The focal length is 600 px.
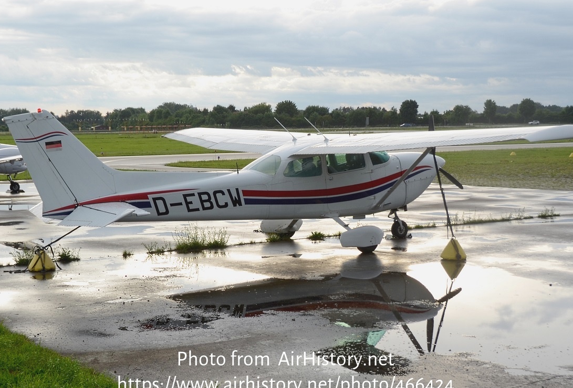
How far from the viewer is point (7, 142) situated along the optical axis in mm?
63418

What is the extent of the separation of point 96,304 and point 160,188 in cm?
241

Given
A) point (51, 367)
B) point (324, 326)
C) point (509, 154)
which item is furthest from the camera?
point (509, 154)

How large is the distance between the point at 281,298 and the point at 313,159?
143 inches

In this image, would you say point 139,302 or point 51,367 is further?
point 139,302

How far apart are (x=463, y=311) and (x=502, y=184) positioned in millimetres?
16973

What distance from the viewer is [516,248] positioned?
1160 cm

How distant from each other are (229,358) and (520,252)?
7.10 m

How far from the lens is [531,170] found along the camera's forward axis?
27894mm

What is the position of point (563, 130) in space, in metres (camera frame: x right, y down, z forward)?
(4.10, -0.94, 8.92)

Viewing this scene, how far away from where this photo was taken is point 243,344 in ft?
21.7

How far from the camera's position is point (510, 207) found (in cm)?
1718

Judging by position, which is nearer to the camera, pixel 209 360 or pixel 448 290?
pixel 209 360

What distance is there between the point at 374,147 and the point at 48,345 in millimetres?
6344

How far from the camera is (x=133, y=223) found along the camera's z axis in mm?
16070

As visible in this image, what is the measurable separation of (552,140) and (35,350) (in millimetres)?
7527

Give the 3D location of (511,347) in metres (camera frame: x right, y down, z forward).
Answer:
(2.38, 1.63, 6.36)

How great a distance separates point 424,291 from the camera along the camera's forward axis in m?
8.76

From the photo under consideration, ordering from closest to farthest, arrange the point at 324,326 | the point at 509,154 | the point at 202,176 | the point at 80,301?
the point at 324,326
the point at 80,301
the point at 202,176
the point at 509,154

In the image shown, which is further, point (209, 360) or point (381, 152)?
point (381, 152)

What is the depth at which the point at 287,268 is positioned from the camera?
10.5 metres

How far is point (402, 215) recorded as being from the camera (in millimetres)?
16315

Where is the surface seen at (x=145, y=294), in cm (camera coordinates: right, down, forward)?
(-208, 149, 887)
